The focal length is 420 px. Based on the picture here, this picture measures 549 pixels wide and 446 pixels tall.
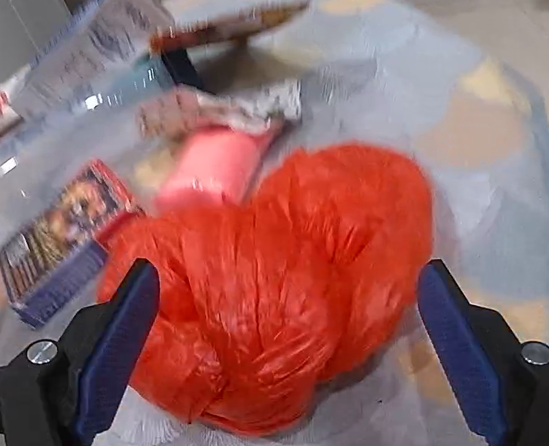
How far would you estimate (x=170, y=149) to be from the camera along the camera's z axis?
255 millimetres

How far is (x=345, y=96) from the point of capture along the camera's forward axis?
0.23 m

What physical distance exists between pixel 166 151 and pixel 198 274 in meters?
0.14

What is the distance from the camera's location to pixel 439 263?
0.11 meters

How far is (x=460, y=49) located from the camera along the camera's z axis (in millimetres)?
225

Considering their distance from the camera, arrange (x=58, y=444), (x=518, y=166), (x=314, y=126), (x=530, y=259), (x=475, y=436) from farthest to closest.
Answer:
(x=314, y=126)
(x=518, y=166)
(x=530, y=259)
(x=475, y=436)
(x=58, y=444)

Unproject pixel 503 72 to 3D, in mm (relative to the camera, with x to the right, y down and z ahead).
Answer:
(136, -85, 213)

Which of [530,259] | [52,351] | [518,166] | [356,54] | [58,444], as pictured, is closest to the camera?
[58,444]

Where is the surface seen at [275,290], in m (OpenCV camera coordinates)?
(0.000, 0.020, 0.127)

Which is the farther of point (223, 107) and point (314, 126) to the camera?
point (314, 126)

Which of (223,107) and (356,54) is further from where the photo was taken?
(356,54)

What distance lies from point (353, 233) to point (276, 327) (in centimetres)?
4.3

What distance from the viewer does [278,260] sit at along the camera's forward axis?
0.13m

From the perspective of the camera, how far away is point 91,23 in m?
0.24

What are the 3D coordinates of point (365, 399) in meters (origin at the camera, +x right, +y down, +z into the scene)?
(0.031, 0.064, 0.139)

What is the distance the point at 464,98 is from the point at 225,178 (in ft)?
0.43

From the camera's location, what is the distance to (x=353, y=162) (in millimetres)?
169

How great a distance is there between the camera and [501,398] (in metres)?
0.07

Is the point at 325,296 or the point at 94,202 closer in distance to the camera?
the point at 325,296

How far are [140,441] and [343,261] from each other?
0.11 meters

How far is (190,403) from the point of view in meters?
0.12

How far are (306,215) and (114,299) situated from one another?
0.256 ft
